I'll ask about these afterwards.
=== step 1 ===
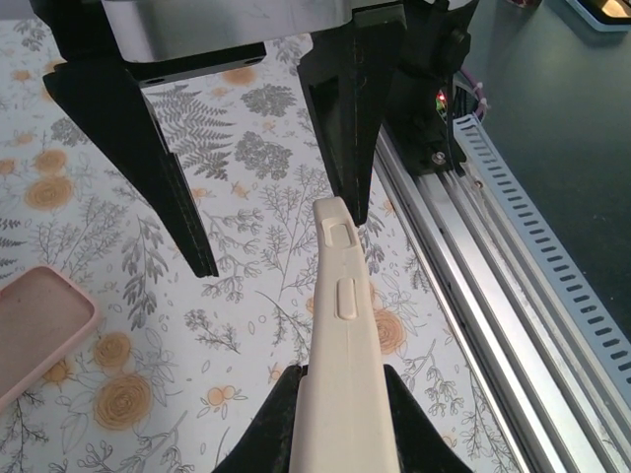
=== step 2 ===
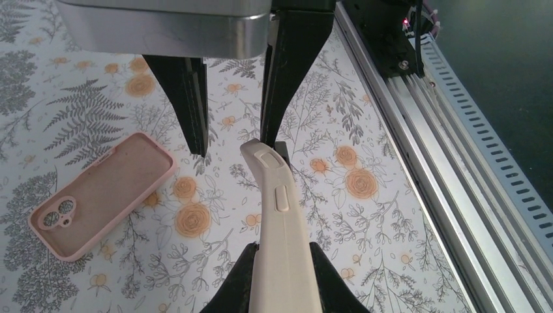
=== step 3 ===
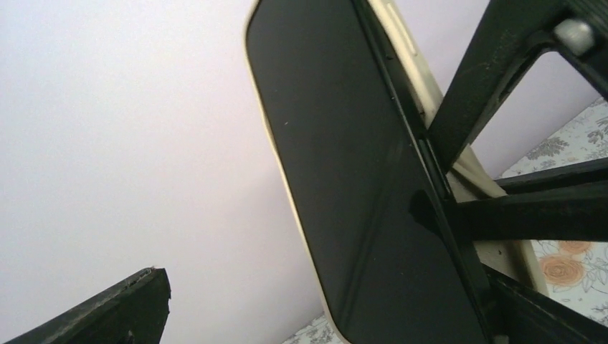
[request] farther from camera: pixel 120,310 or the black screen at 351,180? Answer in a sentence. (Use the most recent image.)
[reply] Of the two, pixel 120,310 and the black screen at 351,180, the farther is the black screen at 351,180.
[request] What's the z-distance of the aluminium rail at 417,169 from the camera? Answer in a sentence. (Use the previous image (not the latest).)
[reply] The aluminium rail at 417,169 sits 36 cm from the camera.
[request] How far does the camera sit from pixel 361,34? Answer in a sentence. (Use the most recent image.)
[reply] The depth of pixel 361,34 is 9 cm.
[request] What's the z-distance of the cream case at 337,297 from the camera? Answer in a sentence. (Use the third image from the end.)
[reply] The camera sees the cream case at 337,297 at a depth of 9 cm.
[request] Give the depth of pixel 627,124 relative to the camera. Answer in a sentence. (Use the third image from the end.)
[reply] From the lens, pixel 627,124 is about 54 cm away.
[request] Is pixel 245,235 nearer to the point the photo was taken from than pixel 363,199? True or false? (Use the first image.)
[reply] false
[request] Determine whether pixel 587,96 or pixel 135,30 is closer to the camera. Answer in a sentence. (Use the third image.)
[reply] Checking pixel 587,96 against pixel 135,30, the one with less depth is pixel 135,30.
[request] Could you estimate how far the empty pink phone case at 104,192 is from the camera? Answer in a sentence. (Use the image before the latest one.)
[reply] The distance from the camera to the empty pink phone case at 104,192 is 32 cm.
